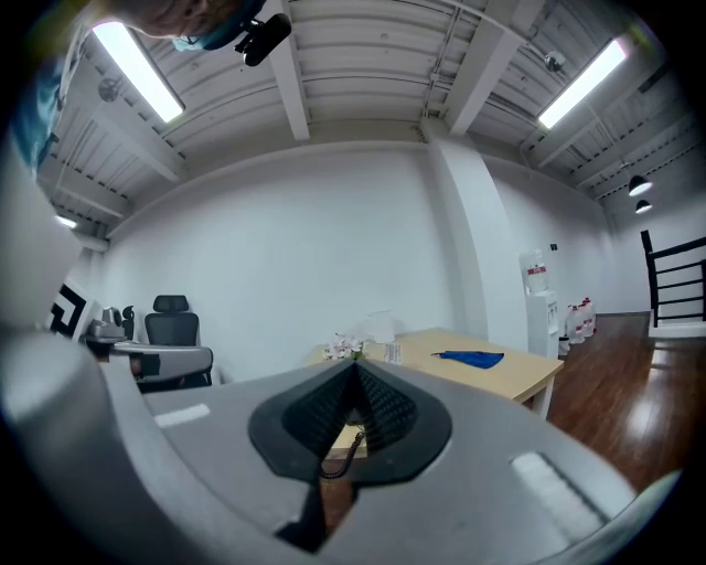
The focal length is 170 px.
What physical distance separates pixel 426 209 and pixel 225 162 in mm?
2150

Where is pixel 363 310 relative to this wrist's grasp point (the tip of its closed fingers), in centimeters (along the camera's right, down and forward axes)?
(6.0, 19.7, 117.3)

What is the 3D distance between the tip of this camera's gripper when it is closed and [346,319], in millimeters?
1192

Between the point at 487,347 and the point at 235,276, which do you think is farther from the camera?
the point at 235,276

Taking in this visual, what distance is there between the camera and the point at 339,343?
1.821 feet

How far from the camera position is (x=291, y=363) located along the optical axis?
1.203m

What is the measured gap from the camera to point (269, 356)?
1201 millimetres

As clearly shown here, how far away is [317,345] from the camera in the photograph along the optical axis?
4.038 feet

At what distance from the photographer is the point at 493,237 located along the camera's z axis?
1127mm

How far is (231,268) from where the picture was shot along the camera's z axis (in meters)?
1.277

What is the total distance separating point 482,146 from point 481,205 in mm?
1226

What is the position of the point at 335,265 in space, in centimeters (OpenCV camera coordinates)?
(-16.5, -10.5, 131.6)

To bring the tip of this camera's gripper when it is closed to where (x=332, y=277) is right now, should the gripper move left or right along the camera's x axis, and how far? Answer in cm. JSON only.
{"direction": "left", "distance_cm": 18.3}

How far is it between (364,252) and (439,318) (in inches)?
32.93

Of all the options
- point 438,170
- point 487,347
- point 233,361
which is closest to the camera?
point 487,347

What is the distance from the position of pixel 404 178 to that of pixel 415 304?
1.194 metres

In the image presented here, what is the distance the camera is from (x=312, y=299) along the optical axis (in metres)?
1.275

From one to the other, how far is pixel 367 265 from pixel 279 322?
0.846 meters

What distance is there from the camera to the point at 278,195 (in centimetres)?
137.8

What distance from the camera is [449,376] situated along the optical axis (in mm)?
489

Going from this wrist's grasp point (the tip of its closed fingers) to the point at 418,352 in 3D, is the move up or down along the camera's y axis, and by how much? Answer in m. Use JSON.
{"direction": "down", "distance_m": 0.333}

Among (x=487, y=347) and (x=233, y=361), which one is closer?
(x=487, y=347)

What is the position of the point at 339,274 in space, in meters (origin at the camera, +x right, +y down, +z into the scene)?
(-0.138, -0.035, 1.308)

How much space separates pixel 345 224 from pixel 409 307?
33.99 inches

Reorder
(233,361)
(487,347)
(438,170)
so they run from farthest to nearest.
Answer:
(438,170), (233,361), (487,347)

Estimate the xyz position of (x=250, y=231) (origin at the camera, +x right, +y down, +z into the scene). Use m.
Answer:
(-0.952, -0.427, 1.326)
